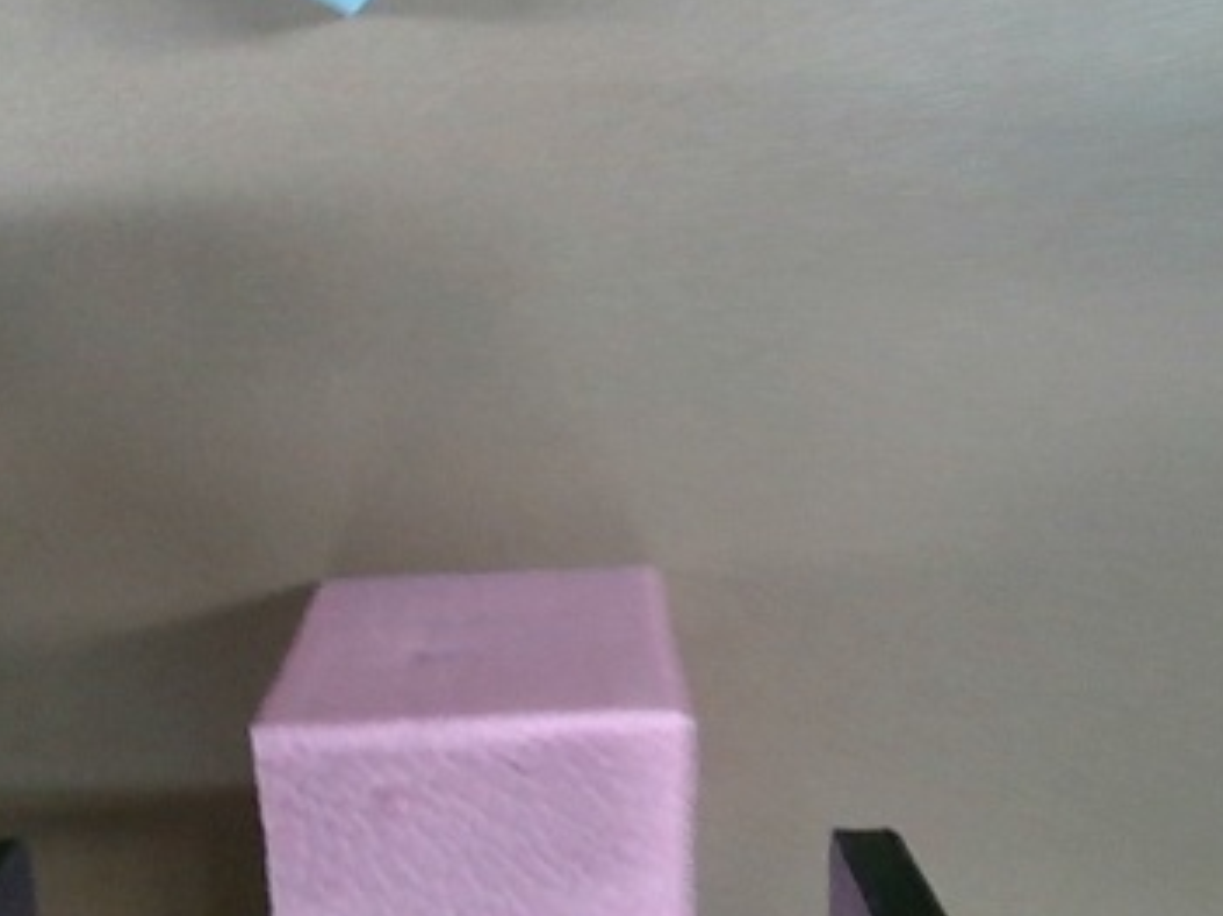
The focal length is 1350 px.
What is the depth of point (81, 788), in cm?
24.7
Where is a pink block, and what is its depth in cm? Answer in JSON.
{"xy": [472, 743], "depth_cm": 17.5}
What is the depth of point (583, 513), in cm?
24.0
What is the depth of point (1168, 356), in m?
0.23
